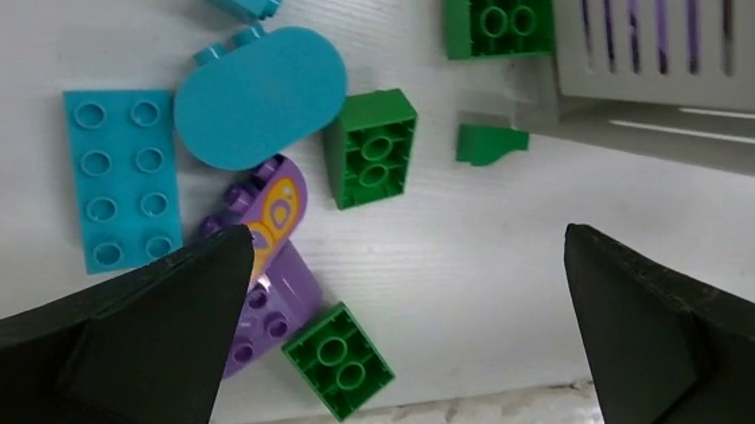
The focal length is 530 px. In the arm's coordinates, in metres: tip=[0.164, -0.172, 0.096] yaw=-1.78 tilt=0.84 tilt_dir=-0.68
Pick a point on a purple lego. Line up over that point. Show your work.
Purple lego: pixel (284, 298)
Spot straight below the gripper: (315, 185)
Offset right in the image ≈ -0.019 m
Offset up in the image ≈ -0.043 m
Image right, in the arm's axes = (cos(yaw), sin(yaw)) = (cos(-1.78), sin(-1.78)) = (-0.208, -0.978)
Image up, in the arm's axes = (-sin(yaw), cos(yaw)) = (0.978, -0.208)
Move = offset right × image right + offset up × image up = -0.019 × (-0.208, -0.978) + (-0.043) × (0.978, -0.208) = (-0.038, 0.028) m
Target = tip + move = (0.164, -0.172) + (-0.038, 0.028) = (0.126, -0.144) m
Distance to move = √((-0.038)² + 0.028²) = 0.047 m
Lined up to begin with (within 0.02 m)? 0.047 ≥ 0.02, so no
